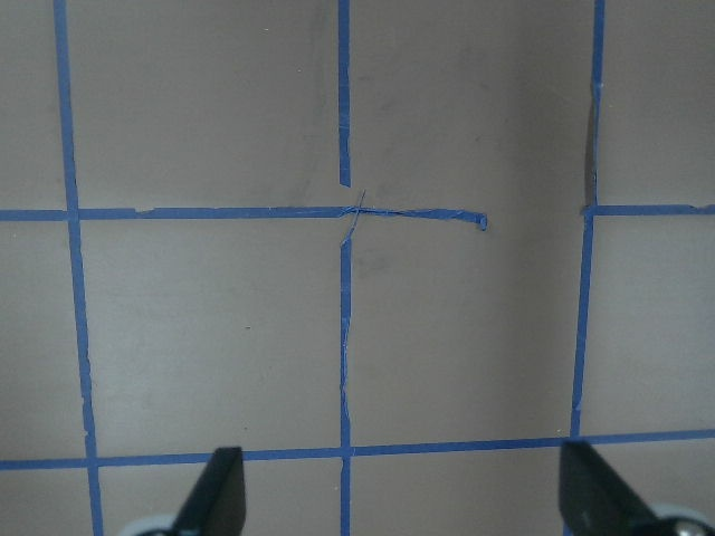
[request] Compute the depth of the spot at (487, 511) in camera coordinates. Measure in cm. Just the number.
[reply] 53.7
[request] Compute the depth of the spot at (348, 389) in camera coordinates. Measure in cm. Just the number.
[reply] 50.7
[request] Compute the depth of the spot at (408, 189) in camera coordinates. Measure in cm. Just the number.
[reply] 48.7
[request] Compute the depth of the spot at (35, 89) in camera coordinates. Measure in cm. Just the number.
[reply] 44.8
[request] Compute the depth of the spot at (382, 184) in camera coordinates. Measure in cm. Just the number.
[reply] 48.4
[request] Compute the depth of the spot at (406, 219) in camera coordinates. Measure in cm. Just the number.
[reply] 49.0
